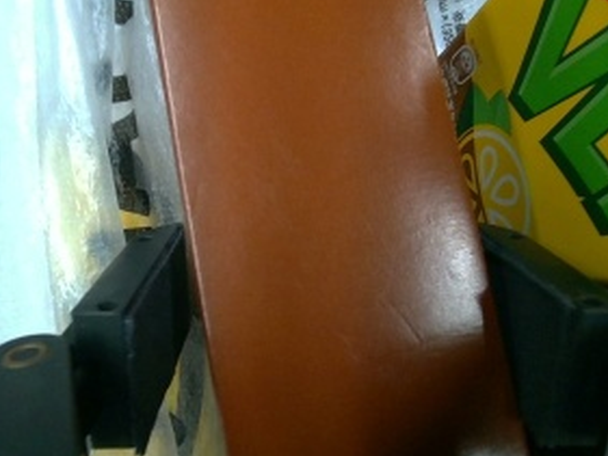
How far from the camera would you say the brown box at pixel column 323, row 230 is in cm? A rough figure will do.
8
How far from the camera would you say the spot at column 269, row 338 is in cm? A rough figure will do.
7
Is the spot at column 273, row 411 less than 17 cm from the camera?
yep
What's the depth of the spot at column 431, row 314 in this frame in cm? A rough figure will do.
8
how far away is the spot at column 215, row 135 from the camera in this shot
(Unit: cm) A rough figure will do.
8
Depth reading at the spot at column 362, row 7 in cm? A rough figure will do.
8
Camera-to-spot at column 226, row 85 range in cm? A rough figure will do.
8
